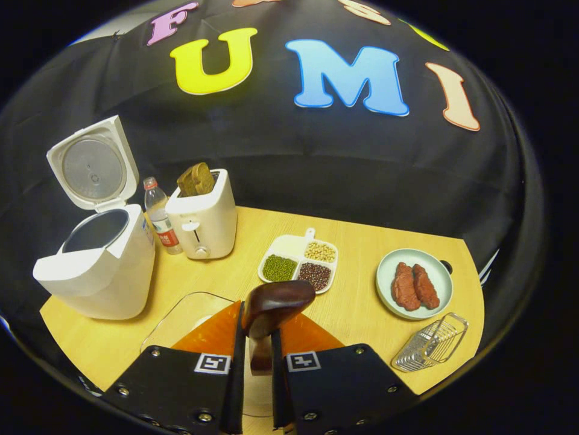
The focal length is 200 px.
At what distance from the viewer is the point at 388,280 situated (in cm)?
34.8

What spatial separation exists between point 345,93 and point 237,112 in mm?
328

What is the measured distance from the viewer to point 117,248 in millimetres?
226

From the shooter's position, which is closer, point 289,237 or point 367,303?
point 367,303

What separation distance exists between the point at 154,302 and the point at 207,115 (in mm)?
607

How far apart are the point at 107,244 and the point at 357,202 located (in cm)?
66.4

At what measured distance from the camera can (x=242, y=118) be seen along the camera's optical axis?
0.500 m

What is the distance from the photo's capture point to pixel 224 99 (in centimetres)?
46.2

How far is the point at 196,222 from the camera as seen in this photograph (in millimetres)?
338

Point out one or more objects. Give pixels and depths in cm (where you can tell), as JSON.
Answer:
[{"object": "clear glass container", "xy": [182, 317]}, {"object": "pale wooden bench", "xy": [351, 241], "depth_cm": 46.8}, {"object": "small plastic bottle", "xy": [158, 214], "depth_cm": 34.2}, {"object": "pale plate", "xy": [396, 262], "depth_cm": 38.7}, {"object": "wire rack", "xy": [429, 341]}, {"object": "wooden spoon", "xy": [275, 305], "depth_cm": 7.6}]

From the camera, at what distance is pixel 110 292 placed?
17.9 centimetres

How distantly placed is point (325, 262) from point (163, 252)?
0.406 m

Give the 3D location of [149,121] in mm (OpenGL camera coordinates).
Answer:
(-490, 413, -491)

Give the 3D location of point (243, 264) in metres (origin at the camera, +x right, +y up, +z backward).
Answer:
(-0.099, -0.117, -0.409)

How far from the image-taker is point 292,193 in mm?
627

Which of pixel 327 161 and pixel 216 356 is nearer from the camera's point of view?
pixel 216 356

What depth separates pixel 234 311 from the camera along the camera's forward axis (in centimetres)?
11.5

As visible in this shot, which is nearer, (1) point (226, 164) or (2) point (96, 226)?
(2) point (96, 226)
